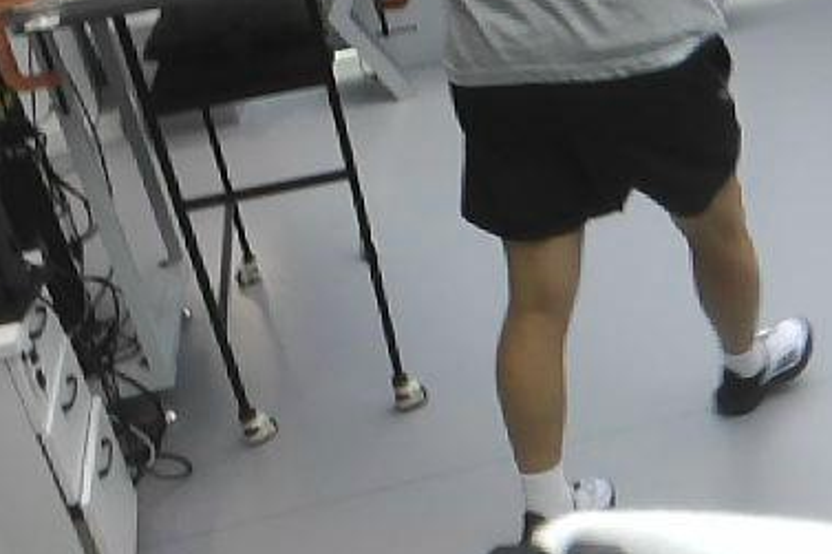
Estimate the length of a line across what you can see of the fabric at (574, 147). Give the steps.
True size ≈ 34.3 cm
Opposite edges: (466, 165), (736, 121)
Size in the image = √((736 - 466)² + (165 - 121)²) = 274 px
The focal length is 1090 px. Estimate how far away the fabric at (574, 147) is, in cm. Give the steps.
Distance = focal length × true size / size in the image = 1090 × 34.3 / 274 = 136.4 cm
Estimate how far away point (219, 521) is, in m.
2.038
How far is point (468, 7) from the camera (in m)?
1.304
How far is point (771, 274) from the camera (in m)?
2.601
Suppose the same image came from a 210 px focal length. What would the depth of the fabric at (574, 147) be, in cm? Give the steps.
Distance = focal length × true size / size in the image = 210 × 34.3 / 274 = 26.3 cm
